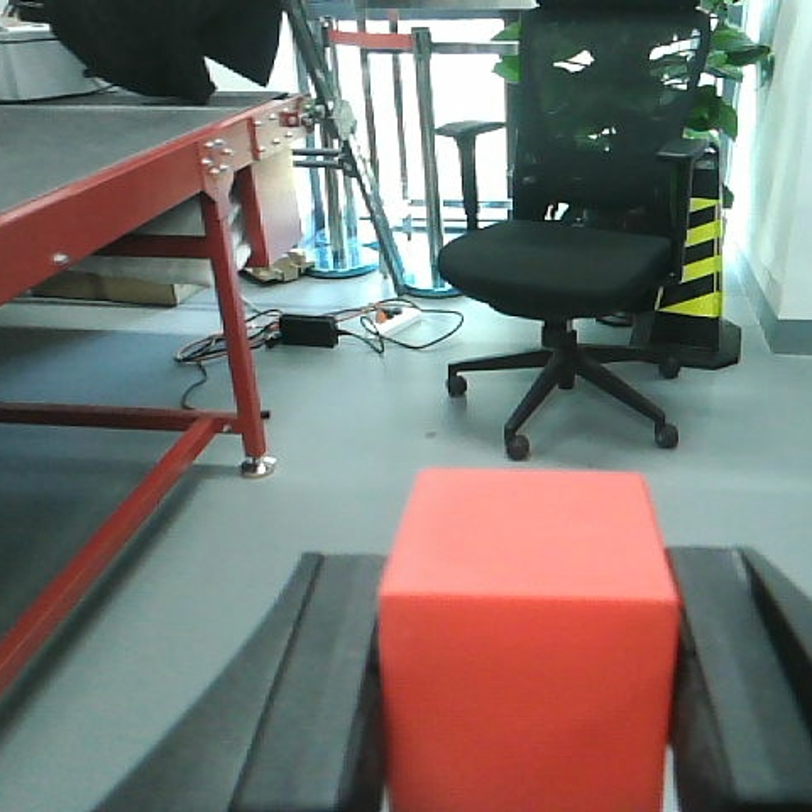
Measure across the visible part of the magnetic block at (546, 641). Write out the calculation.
Physical span ~ 3.0 cm
Endpoints: (379, 641), (677, 641)
Apparent span = 677 - 379 = 298 px
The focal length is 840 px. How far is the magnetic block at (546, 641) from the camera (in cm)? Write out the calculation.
Depth = focal length * physical span / apparent span = 840 * 3.0 / 298 = 8.5 cm
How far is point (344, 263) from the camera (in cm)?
317.3
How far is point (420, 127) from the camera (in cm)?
271.5
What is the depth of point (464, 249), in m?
1.970
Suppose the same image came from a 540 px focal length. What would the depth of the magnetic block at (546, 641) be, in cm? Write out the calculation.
Depth = focal length * physical span / apparent span = 540 * 3.0 / 298 = 5.4 cm
